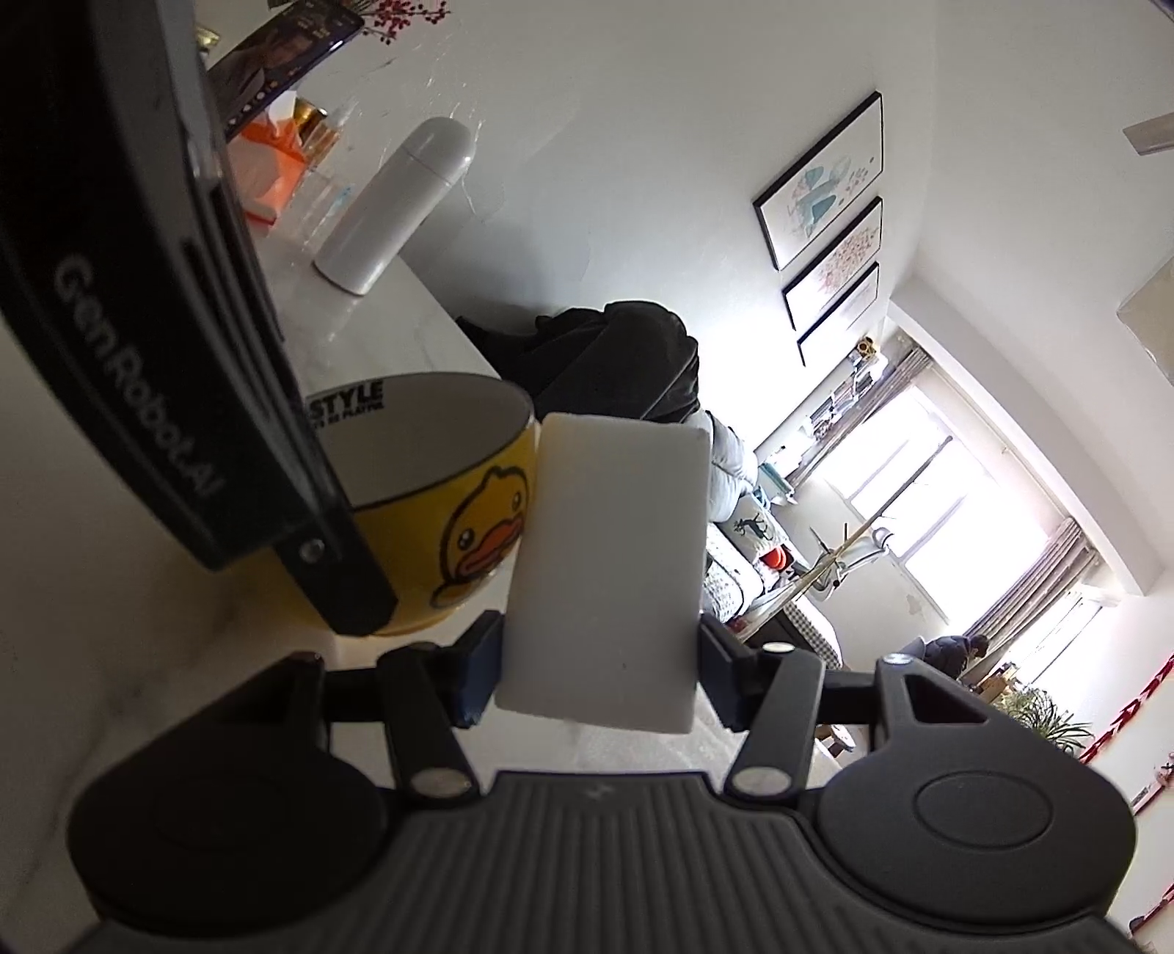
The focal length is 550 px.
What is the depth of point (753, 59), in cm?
103.1
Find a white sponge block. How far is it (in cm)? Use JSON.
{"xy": [605, 588], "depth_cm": 14.0}
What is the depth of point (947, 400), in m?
4.228
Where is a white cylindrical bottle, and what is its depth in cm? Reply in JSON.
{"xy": [434, 157], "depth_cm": 39.6}
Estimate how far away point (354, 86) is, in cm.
62.0
